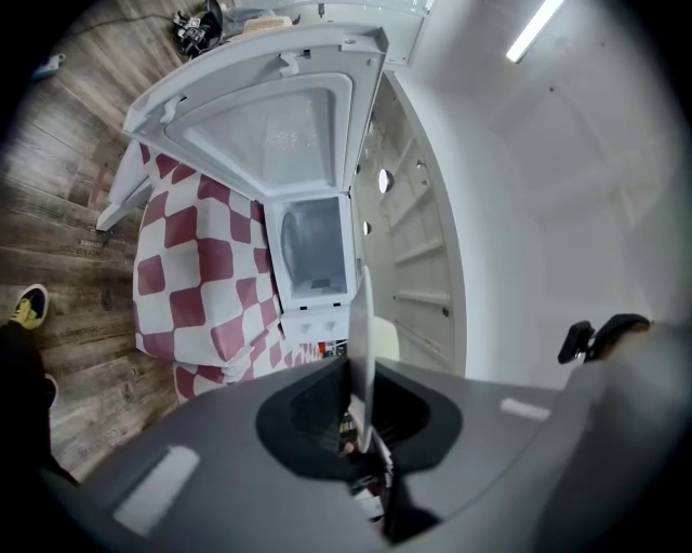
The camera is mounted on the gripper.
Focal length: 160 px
Tell me the distance from the viewpoint to pixel (481, 302). Use cm. Reply in plain English.

The distance between the lens and pixel (481, 302) is 144.0 cm.

Pixel (291, 248) is how far from the camera, in cm? Reply in plain English.

The distance between the lens and pixel (291, 248) is 55.0 cm.

In terms of distance from the camera, does pixel (304, 205) exceed pixel (249, 224)?

Yes

Check if pixel (218, 183) is closer to camera than pixel (273, 275).

Yes

Length of the straight line joining pixel (218, 183) and pixel (291, 248), in cm? Reply in plain English.

Taking depth into account, pixel (218, 183) and pixel (291, 248) are 32.5 cm apart.

How far away does pixel (403, 179) sit from the point where this was shot, in cm? Reply in plain English.

Pixel (403, 179) sits 386.0 cm from the camera.

Tell me how far it is between pixel (481, 302) and pixel (403, 179). Use cm. Reply in plain English.

In the real scene, pixel (481, 302) and pixel (403, 179) are separated by 375.7 cm, point to point.

